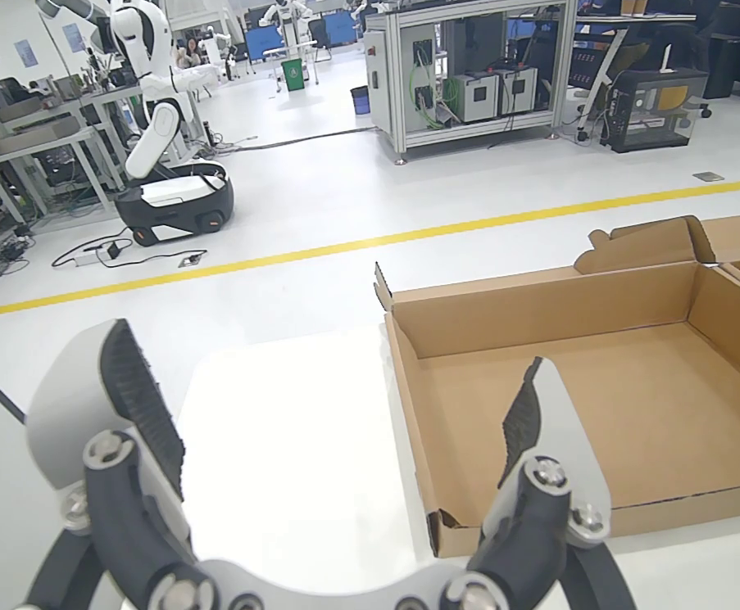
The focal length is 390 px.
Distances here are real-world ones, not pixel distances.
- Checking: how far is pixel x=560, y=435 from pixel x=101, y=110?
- 4068 mm
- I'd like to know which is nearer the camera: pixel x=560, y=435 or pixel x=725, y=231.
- Pixel x=560, y=435
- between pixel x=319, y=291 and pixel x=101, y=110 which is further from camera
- Pixel x=101, y=110
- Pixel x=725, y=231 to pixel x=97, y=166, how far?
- 4032 mm
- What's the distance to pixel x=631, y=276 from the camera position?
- 413 mm
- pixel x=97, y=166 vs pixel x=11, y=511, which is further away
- Pixel x=97, y=166
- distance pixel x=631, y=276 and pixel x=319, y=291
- 1485 mm
